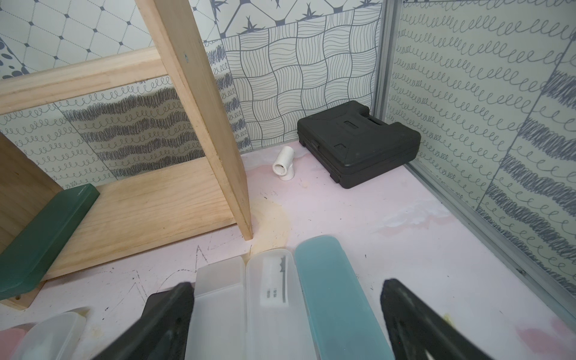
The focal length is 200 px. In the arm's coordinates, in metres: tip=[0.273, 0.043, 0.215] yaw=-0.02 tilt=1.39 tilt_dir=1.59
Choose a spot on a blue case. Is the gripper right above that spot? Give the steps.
Blue case: pixel (337, 296)
Where the gripper would land: below the image
Gap right in the image: about 0.034 m
Gap up in the image: about 0.079 m
Image right, in the arm's axes = (cos(yaw), sin(yaw)) = (cos(-0.02), sin(-0.02)) = (1.000, -0.020)
Image up, in the arm's axes = (-sin(yaw), cos(yaw)) = (0.020, 1.000)
Move = gap right * image right + gap up * image up = 0.034 * (1.000, -0.020) + 0.079 * (0.020, 1.000) = (0.036, 0.078) m
Target = tip + move = (0.273, 0.043) + (0.036, 0.078) = (0.309, 0.121) m
Distance to move = sqrt(0.036^2 + 0.078^2) = 0.086 m
Lined up (within 0.02 m)? 0.086 >= 0.02, so no
